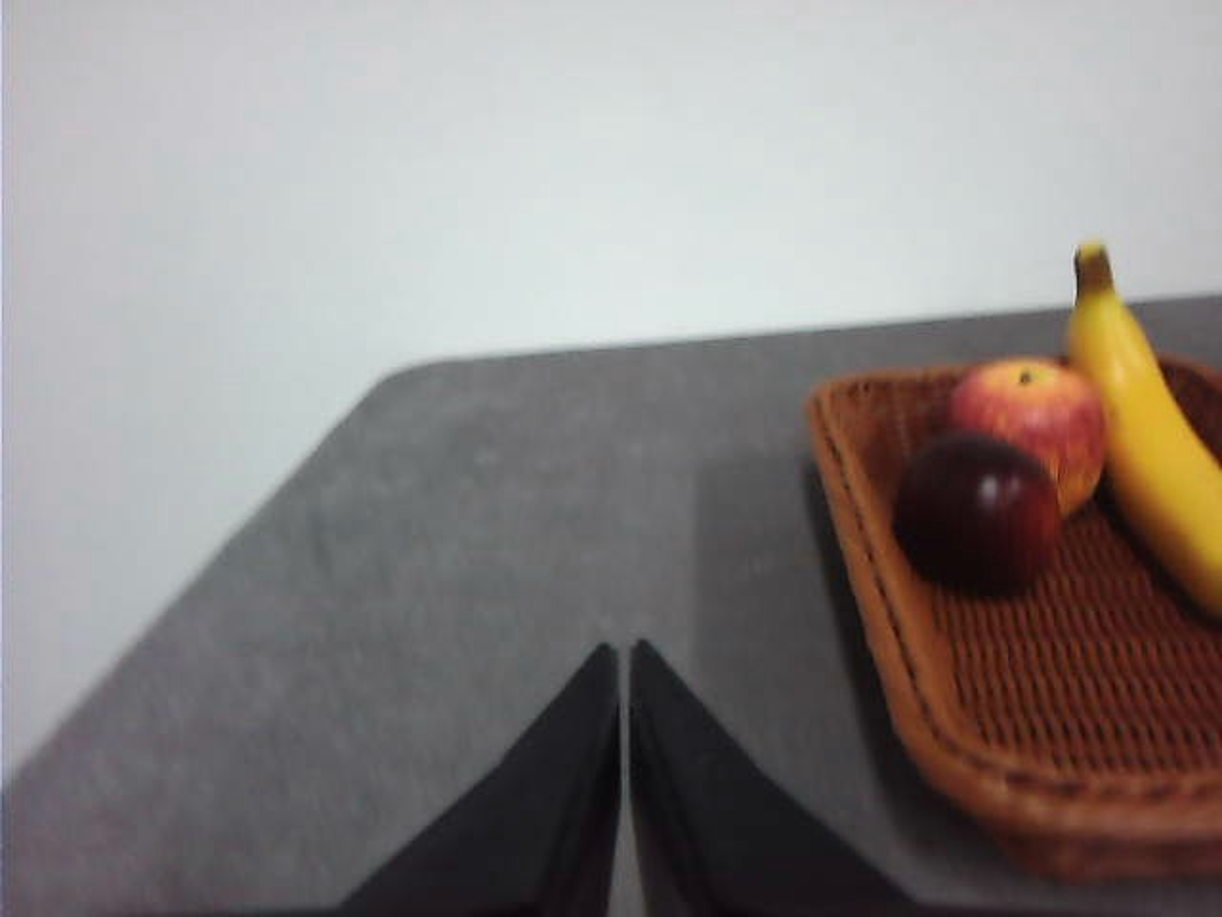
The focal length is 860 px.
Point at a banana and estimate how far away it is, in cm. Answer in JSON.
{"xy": [1165, 476], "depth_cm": 35.5}
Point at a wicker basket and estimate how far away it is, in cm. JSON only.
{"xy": [1058, 705], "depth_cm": 30.1}
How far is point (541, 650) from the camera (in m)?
0.376
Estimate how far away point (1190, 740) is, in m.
0.281
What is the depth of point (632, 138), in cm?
67.1
